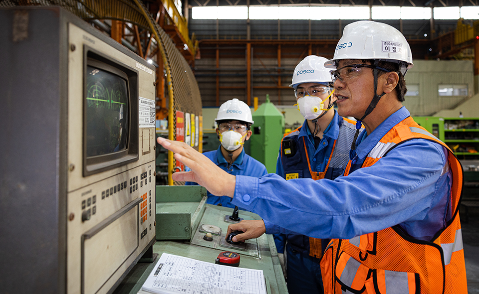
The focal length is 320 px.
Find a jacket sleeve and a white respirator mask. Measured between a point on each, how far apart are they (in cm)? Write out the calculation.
Jacket sleeve: at (354, 195), depth ≈ 75.4 cm
White respirator mask: at (312, 106), depth ≈ 161.5 cm
Gap across the image ≈ 33.1 cm
Depth gap = 161.5 - 75.4 = 86.1 cm
Distance = √(gap across the image² + depth gap²) = √(33.1² + 86.1²) = 92.2 cm
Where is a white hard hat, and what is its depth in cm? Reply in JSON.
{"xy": [373, 44], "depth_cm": 98.3}
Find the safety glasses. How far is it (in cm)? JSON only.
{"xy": [352, 72], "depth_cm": 102.2}
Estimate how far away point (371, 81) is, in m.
0.986
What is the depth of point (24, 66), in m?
0.606
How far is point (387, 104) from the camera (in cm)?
99.7
